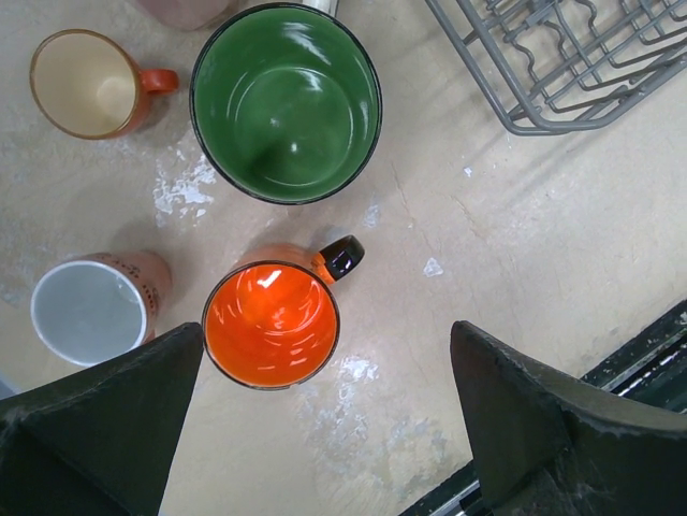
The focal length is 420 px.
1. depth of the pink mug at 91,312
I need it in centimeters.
Around 28.7 centimeters.
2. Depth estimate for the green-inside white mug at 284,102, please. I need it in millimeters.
Around 313 millimeters.
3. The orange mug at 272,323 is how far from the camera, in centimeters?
Around 35.3 centimeters.
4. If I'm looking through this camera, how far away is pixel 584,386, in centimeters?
Around 8.8 centimeters.
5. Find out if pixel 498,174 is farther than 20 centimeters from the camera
Yes.
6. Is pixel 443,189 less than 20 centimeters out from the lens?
No.
